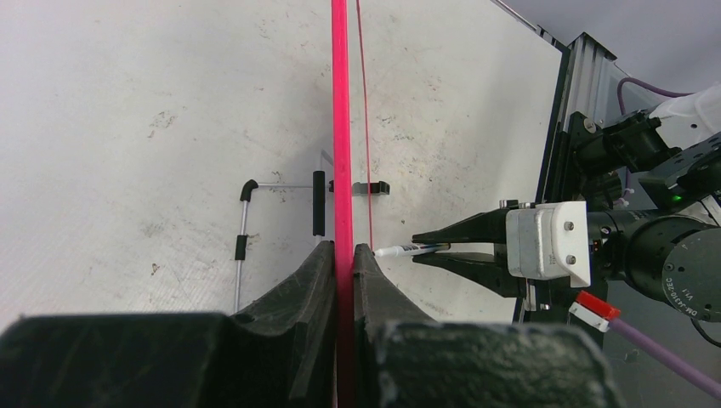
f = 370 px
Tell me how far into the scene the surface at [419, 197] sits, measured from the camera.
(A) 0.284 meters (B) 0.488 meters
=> B
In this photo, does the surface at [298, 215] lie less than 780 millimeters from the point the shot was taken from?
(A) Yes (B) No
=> A
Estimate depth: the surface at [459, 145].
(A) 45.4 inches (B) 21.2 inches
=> B
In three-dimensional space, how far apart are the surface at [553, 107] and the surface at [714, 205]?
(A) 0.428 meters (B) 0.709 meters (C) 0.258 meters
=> A
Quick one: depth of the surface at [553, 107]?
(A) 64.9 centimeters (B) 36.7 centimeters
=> A
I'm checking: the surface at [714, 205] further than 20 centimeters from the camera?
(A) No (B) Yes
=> B
